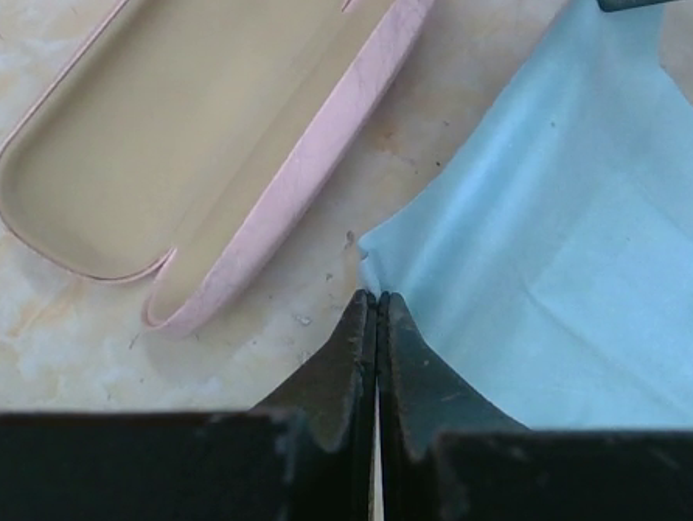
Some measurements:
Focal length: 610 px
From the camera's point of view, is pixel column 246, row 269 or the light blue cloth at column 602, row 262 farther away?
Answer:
the light blue cloth at column 602, row 262
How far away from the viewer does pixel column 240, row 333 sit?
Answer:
about 0.204 m
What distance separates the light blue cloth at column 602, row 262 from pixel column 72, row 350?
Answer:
about 0.177 m
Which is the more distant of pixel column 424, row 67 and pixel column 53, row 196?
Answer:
pixel column 424, row 67
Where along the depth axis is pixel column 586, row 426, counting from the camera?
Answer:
about 0.181 m
